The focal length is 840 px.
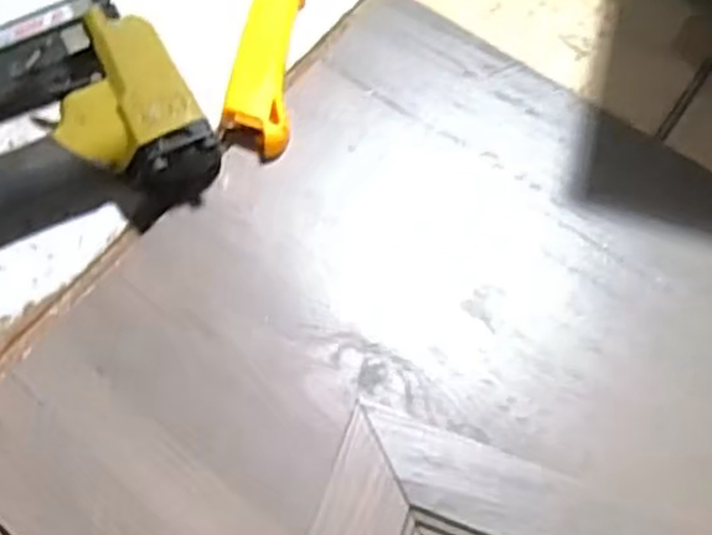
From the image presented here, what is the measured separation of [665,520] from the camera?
1.254ft

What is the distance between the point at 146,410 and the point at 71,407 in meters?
0.035

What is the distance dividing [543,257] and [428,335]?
0.078m

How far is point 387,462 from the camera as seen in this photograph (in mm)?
378

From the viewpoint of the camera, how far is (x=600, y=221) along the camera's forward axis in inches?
18.05

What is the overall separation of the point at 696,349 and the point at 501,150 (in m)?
0.143

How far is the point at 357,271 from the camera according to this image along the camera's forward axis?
1.426ft

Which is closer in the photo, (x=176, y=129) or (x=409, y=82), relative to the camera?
(x=176, y=129)

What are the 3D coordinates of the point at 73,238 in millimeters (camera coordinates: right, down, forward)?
(-150, -15, 435)

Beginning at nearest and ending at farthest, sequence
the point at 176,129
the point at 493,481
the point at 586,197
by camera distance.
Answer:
the point at 493,481
the point at 176,129
the point at 586,197

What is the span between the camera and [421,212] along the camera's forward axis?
0.451 m

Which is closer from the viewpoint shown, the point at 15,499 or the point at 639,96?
the point at 15,499

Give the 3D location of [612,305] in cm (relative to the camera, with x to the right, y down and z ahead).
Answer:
(13.0, 1.9, 43.9)

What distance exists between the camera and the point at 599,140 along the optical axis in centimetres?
48.3

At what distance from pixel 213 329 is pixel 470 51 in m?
0.227

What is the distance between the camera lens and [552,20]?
524mm

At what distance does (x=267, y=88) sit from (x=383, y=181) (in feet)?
0.280

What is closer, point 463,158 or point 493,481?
point 493,481

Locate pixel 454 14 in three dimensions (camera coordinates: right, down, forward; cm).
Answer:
(6.2, -15.8, 51.8)

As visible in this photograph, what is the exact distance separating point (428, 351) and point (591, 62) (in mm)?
216

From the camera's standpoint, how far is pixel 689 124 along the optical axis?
1.618 feet

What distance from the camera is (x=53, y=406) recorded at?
0.393 m

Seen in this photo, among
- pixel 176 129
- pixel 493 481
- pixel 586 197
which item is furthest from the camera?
pixel 586 197
